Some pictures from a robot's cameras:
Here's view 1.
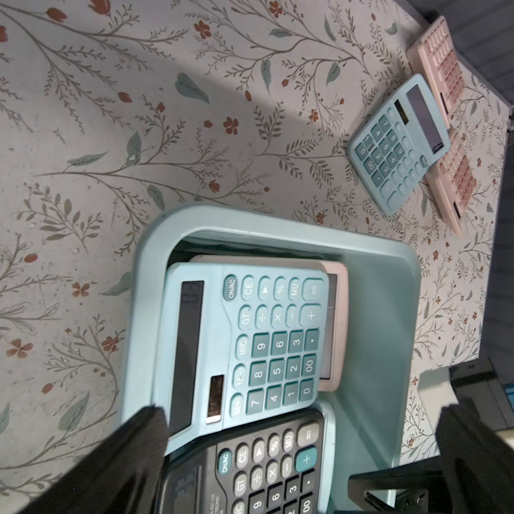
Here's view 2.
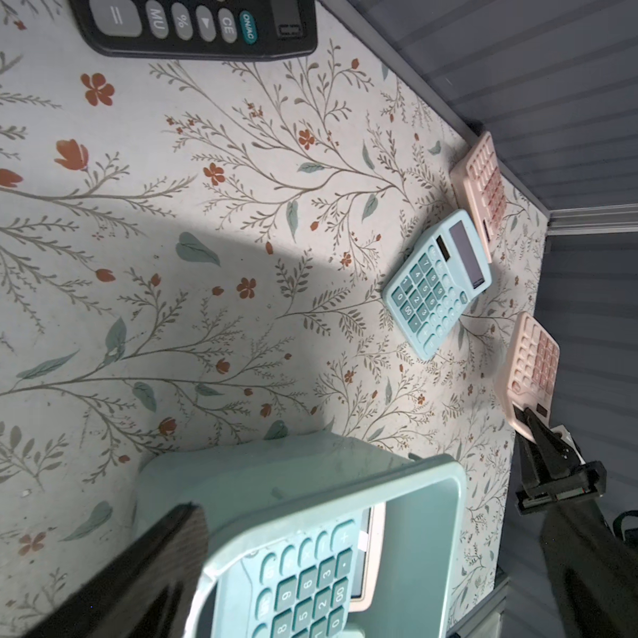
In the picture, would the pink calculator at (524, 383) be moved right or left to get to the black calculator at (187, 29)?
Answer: left
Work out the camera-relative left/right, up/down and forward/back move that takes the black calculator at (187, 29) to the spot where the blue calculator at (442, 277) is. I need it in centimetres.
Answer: right: 20.1 / down: 12.0 / forward: 21.5
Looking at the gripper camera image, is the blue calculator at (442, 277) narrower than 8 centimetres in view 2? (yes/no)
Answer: no
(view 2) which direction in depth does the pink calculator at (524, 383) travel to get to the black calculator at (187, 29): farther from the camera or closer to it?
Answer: closer
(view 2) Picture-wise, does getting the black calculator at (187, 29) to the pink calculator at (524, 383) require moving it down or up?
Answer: down
